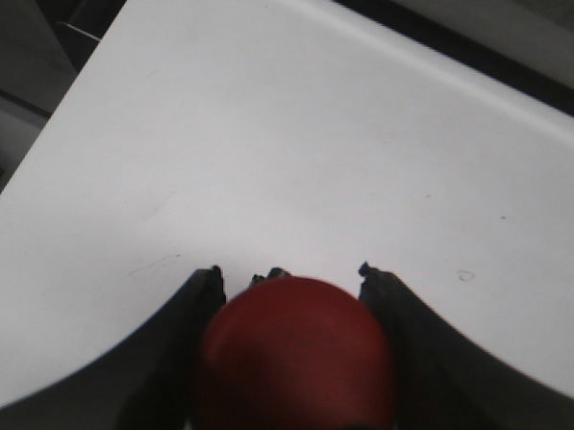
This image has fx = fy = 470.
(1) Which is nearer to us in this shot, the surface at <300, 386> or the surface at <115, 412>?
Solution: The surface at <115, 412>
(2) How far from the camera would you say the surface at <453, 33> is?
Solution: Approx. 11 inches
(3) How far does the camera sit from the surface at <462, 288>?
Solution: Approx. 10 inches
(4) how far apart the surface at <517, 284> and the surface at <300, 386>
Solution: Approx. 8 inches
